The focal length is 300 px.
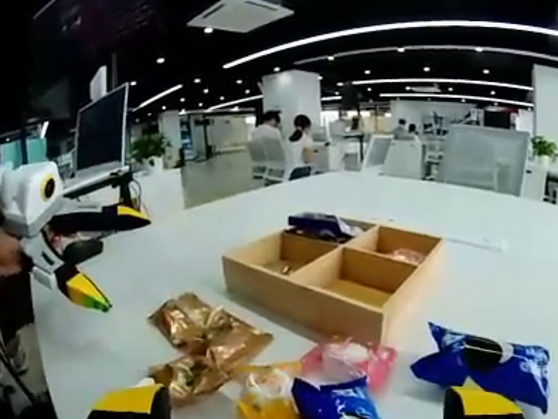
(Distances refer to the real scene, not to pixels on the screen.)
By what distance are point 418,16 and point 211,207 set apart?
12.833 ft

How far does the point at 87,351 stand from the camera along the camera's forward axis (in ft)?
0.79

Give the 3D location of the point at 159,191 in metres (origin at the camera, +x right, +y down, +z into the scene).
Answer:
(-0.850, -0.146, 2.008)

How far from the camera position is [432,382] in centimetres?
16.6

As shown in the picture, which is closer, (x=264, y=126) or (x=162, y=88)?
(x=264, y=126)

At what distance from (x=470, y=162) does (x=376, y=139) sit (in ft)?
4.23

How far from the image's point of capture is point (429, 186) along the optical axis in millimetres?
926

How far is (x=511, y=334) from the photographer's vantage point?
0.677 ft

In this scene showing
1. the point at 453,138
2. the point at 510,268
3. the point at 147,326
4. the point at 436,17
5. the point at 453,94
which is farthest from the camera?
the point at 453,94

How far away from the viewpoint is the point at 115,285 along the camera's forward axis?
0.39 meters

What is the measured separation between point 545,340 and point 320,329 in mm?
236

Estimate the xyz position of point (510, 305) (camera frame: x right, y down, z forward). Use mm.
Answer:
(264, 100, 252)

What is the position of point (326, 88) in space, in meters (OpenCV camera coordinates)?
(0.900, -2.487, 5.672)

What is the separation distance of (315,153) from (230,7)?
6.715 ft

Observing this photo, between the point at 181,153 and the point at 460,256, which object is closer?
the point at 460,256

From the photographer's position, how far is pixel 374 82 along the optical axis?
529.8 cm

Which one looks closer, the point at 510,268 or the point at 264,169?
the point at 510,268

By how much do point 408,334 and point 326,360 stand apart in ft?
0.30

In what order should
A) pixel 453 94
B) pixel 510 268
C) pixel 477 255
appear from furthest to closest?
pixel 453 94
pixel 477 255
pixel 510 268

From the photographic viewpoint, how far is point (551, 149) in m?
2.30

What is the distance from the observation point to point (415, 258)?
13.11 inches

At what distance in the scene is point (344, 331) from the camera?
0.23 meters

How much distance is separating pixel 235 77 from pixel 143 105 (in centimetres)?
187.7
